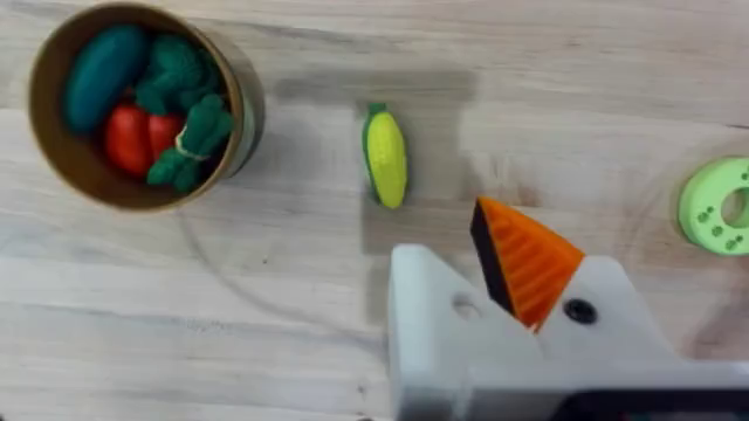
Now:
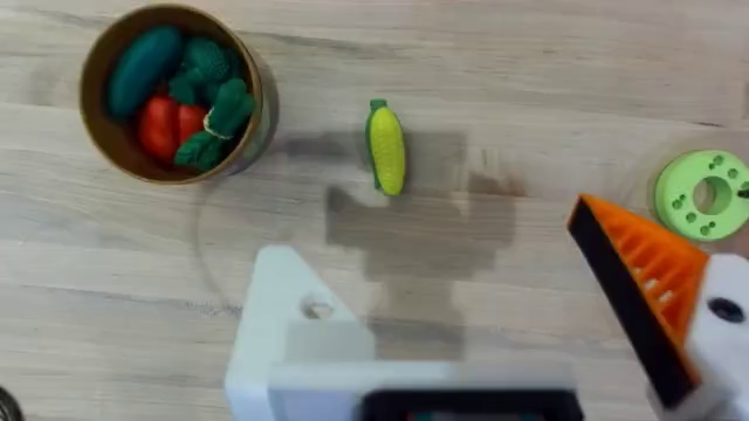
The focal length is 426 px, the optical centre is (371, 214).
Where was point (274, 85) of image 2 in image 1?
[258, 85]
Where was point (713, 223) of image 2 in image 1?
[740, 238]
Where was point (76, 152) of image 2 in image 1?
[41, 158]
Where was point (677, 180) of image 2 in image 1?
[705, 190]
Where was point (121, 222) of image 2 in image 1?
[96, 236]
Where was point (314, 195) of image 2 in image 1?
[306, 206]
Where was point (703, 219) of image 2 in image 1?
[730, 232]
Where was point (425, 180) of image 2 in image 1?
[428, 190]
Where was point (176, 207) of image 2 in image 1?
[155, 219]
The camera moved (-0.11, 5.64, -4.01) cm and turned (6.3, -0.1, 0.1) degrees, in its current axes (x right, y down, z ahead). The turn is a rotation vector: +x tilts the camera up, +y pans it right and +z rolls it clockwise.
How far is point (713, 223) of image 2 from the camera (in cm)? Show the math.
In image 1: (740, 238)
Lens distortion: small
Corrected for the turn = (740, 238) rotated by (-6.3, 0.1, -0.1) degrees = (746, 285)
Parallax in y = 285 - 223 = 62 px
Pixels from centre = 285 - 214 = 71 px
Depth = (focal length * move down - pixels from centre * move ahead) / parallax = (426 * 5.64 - 71 * (-4.01)) / 62 = (2402.64 - (-284.71)) / 62 = 2687.35 / 62 = 43.3 cm
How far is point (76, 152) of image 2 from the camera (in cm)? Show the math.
In image 1: (41, 158)
Lens distortion: small
Corrected for the turn = (41, 158) rotated by (-6.3, 0.1, -0.1) degrees = (45, 206)
Parallax in y = 206 - 152 = 54 px
Pixels from centre = 206 - 214 = -8 px
Depth = (focal length * move down - pixels from centre * move ahead) / parallax = (426 * 5.64 - (-8) * (-4.01)) / 54 = (2402.64 - 32.08) / 54 = 2370.56 / 54 = 43.9 cm
